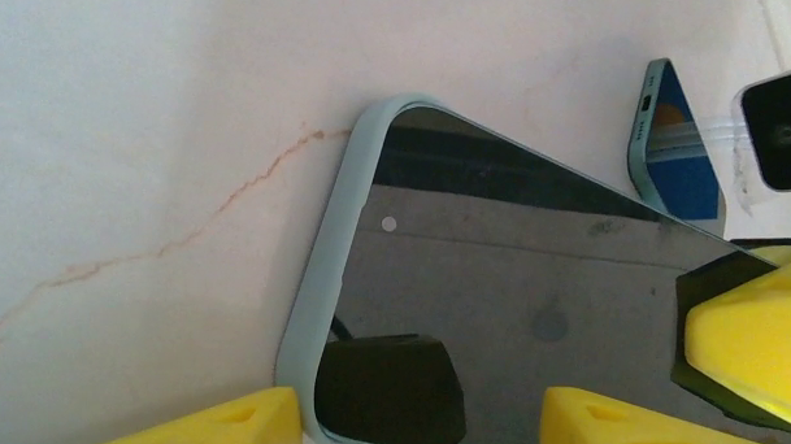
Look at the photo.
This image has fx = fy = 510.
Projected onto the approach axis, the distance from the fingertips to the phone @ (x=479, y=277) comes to 3 centimeters.
